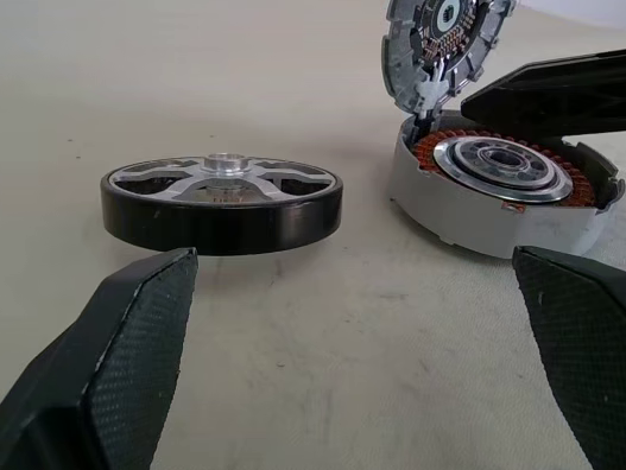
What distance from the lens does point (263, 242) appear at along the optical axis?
127 mm

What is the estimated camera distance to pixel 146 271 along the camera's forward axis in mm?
80

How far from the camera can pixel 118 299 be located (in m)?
0.070

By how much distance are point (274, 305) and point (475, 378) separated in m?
0.062

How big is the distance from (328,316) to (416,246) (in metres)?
0.055

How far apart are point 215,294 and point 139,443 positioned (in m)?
0.078

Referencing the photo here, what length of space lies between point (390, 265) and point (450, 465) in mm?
73

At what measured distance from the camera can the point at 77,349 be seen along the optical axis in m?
0.062

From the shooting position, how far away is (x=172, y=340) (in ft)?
0.286

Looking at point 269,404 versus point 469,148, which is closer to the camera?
point 269,404

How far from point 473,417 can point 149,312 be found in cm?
8.9

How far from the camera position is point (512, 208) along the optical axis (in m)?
0.160

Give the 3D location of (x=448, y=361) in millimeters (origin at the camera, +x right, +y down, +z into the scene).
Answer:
(39, 37, 136)

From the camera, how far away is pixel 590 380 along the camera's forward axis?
76 mm

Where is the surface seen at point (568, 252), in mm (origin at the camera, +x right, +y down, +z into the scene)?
(93, 6, 171)

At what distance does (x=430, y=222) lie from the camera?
178 mm

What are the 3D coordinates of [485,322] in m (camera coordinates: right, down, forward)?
(0.055, 0.028, 0.151)

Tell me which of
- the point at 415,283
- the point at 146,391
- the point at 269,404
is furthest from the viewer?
the point at 415,283

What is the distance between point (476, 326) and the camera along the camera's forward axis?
14.9cm

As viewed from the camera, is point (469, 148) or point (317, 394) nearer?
point (317, 394)

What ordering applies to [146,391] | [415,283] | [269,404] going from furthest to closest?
[415,283] → [269,404] → [146,391]

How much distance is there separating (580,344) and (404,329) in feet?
0.224
